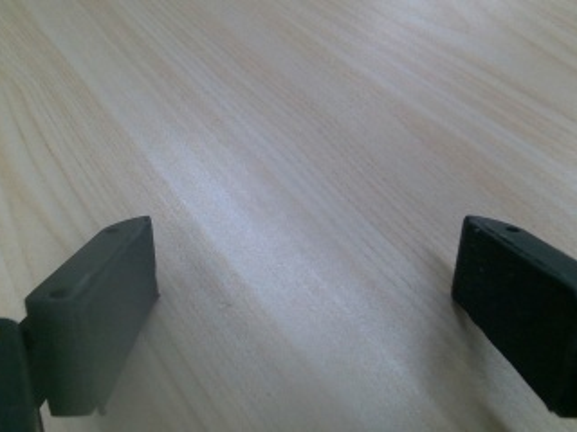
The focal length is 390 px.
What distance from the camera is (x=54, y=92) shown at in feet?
0.45

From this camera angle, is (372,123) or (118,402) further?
(372,123)

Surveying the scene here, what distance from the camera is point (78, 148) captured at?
0.12m

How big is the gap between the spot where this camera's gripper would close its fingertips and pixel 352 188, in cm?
2.4

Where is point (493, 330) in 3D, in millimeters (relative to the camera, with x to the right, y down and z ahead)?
(41, 23, 81)

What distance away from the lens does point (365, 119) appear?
0.14 meters

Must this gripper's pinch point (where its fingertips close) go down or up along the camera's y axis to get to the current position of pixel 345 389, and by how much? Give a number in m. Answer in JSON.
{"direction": "down", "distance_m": 0.035}

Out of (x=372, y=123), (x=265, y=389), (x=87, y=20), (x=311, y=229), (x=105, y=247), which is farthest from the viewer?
(x=87, y=20)

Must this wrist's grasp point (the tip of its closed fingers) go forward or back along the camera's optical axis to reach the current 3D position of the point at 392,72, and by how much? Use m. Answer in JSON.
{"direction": "forward", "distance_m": 0.033}

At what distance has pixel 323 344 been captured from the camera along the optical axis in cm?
9.8

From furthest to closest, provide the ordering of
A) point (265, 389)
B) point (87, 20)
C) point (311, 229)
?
point (87, 20)
point (311, 229)
point (265, 389)

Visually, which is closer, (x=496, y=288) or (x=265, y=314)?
(x=496, y=288)

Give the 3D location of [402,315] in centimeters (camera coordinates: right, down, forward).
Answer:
(2.9, 2.6, 10.3)

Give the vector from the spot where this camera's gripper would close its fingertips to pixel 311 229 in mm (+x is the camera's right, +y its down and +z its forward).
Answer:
(3, -3, 1)

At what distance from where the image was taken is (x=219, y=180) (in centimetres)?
12.1

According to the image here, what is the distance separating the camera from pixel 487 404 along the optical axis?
0.09 meters

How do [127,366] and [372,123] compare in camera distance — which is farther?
[372,123]

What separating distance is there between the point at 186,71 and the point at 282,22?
0.04m

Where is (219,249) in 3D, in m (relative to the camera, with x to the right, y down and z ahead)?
(-0.020, 0.009, 0.110)

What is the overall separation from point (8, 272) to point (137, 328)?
5.2cm

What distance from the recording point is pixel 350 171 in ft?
0.41

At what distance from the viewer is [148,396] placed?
0.298 feet

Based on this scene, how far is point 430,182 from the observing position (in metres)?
0.12

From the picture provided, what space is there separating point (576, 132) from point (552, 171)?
0.02 metres

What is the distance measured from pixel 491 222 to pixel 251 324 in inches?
2.40

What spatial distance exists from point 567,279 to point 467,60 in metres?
0.11

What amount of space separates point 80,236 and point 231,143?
54mm
